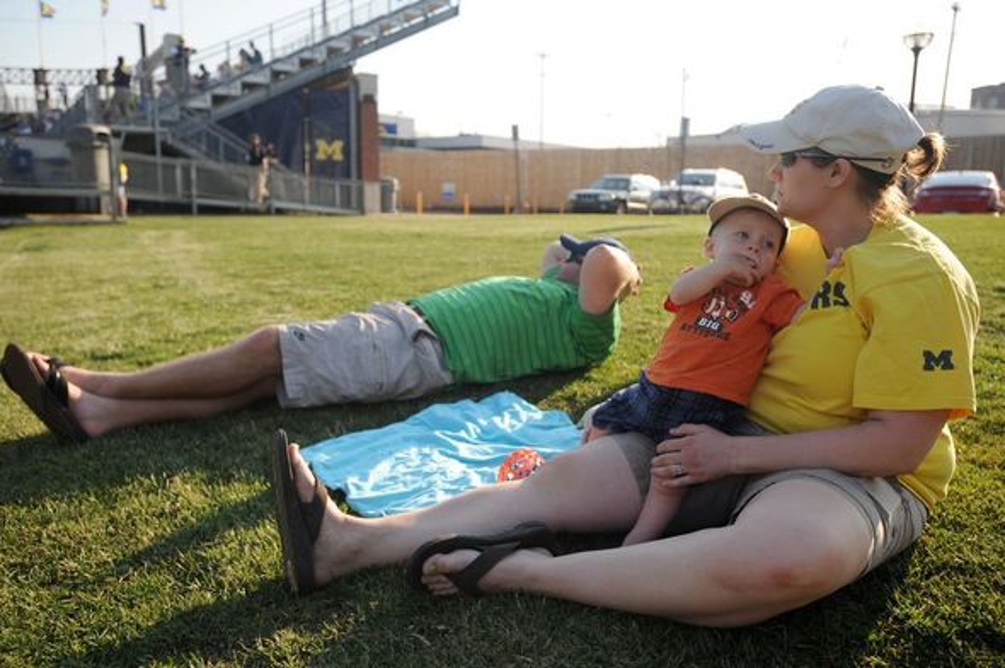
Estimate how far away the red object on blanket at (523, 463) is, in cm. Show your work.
Opposite edges: (496, 481), (541, 454)
Physical size: about 19.4 cm
Size in the image = sqrt((541 - 496)^2 + (481 - 454)^2) = 52 px
Focal length: about 790 px
Distance from the camera = focal length * physical size / size in the image = 790 * 19.4 / 52 = 294.7 cm
